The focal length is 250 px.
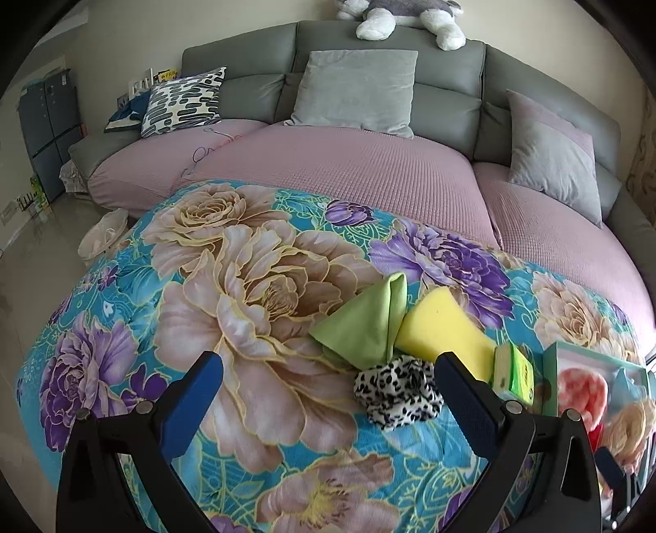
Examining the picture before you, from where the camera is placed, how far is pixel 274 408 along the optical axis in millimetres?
192

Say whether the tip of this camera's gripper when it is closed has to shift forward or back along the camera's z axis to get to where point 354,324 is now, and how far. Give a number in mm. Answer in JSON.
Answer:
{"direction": "forward", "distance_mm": 74}

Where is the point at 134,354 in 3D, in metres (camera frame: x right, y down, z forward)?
(-0.209, 0.078, 0.206)

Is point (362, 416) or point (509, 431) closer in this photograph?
point (509, 431)

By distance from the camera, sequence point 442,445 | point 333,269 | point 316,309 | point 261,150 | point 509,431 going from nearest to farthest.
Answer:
point 509,431, point 442,445, point 316,309, point 333,269, point 261,150

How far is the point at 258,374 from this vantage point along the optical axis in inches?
8.27

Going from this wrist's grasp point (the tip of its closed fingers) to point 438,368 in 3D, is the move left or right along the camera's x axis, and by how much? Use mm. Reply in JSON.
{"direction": "right", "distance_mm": 51}

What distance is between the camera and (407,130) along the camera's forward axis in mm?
626

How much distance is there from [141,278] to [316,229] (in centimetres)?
24.6

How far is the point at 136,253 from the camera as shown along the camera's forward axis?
0.964ft

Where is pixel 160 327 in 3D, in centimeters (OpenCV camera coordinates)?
(-18.2, 4.9, 22.9)

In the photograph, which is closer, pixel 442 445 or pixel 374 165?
pixel 442 445

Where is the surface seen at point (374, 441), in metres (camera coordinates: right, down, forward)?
(0.038, 0.128, 0.172)

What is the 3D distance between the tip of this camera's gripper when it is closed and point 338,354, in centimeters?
9.5

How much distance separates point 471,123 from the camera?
25.34 inches

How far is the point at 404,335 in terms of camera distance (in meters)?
0.185

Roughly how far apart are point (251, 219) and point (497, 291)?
0.352 m

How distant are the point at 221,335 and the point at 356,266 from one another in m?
0.168

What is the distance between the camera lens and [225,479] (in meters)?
0.145

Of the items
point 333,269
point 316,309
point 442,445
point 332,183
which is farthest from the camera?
point 332,183

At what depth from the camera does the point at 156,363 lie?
202 mm

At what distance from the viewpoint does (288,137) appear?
1.944 feet

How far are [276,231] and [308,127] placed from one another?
1.640ft

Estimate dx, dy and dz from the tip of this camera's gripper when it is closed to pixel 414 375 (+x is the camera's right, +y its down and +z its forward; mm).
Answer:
(62, 31, 31)

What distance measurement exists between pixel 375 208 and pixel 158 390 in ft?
1.246

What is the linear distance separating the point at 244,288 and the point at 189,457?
0.184m

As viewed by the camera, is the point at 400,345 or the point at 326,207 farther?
the point at 326,207
